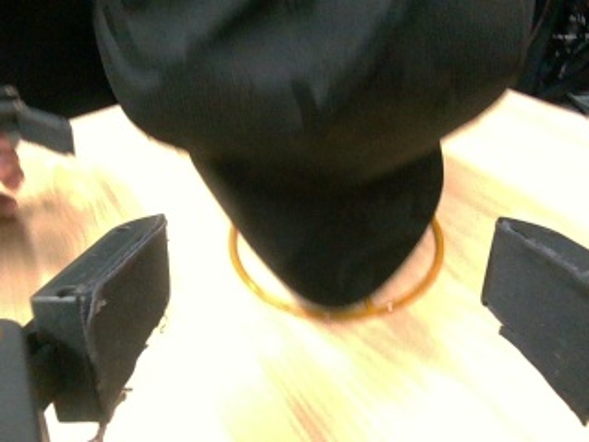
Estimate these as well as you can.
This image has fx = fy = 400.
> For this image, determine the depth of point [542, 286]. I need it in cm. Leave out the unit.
7.8
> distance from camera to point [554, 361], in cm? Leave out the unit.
7.5
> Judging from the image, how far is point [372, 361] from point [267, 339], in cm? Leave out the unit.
6.3
